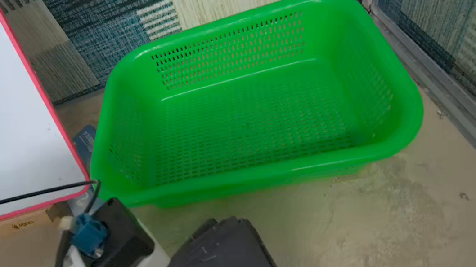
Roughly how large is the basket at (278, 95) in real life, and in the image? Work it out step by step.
Actual span ≈ 37.6 cm
Edge pixels: (98, 129), (403, 68)
Span in pixels = √((403 − 98)² + (129 − 68)²) = 311 px
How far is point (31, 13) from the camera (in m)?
0.546
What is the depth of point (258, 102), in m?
0.486
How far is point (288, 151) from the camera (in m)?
0.419
